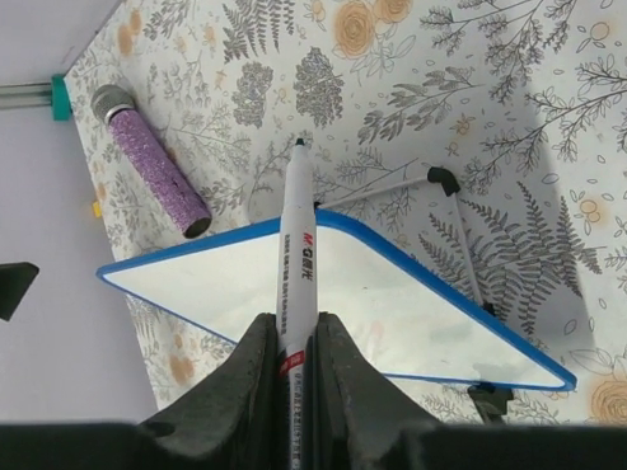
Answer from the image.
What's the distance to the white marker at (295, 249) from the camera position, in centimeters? Estimated at 14.2 centimeters.
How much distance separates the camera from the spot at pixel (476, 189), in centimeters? 36.7 centimeters.
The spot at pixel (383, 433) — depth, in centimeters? Approximately 7.0 centimeters.
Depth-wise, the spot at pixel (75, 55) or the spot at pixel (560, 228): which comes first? The spot at pixel (560, 228) is closer.
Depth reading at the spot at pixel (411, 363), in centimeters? I'd estimate 38.1 centimeters.
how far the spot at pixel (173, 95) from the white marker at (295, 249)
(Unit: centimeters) I'd say 53.1 centimeters.
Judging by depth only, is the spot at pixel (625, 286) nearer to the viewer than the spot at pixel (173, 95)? Yes
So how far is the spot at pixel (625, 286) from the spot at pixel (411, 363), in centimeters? 14.2 centimeters or so.
